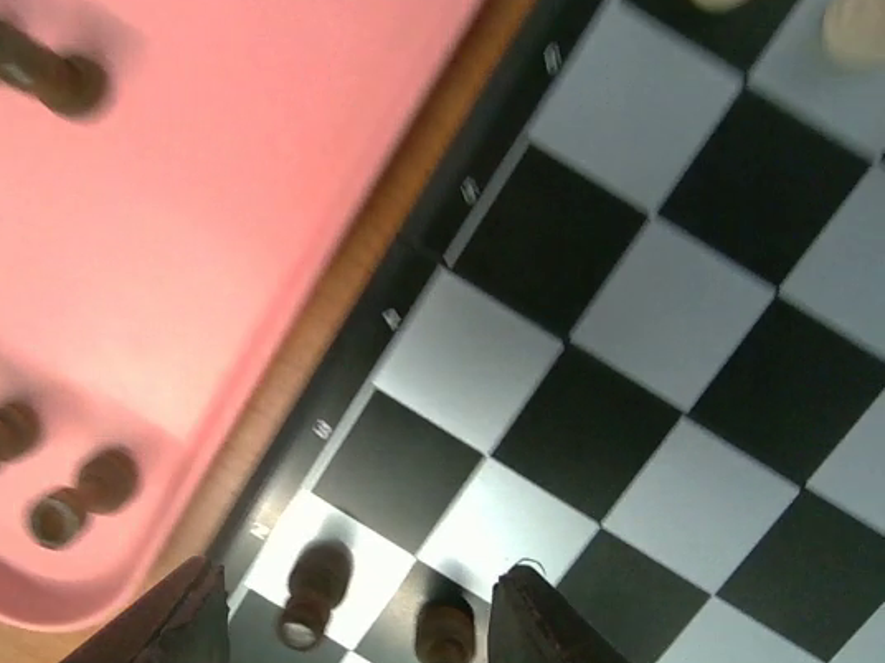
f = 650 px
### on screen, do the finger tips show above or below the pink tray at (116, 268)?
below

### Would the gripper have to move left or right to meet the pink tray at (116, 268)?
left

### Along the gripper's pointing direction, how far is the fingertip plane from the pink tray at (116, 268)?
roughly 92 mm

